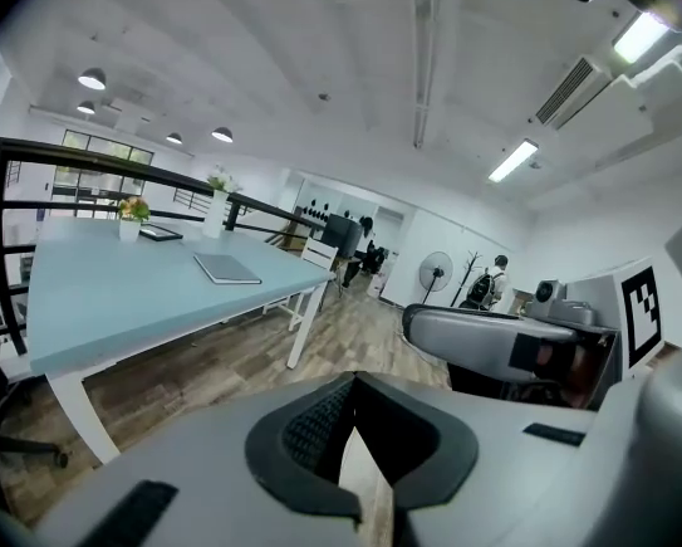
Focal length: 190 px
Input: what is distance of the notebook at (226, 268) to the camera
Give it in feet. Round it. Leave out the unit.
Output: 2
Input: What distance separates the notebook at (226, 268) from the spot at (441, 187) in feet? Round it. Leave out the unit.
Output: 13
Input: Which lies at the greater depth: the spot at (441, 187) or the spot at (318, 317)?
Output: spot at (441, 187)
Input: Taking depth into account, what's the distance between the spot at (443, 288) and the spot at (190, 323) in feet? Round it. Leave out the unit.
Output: 13
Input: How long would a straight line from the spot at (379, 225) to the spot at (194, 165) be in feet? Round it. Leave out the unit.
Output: 20
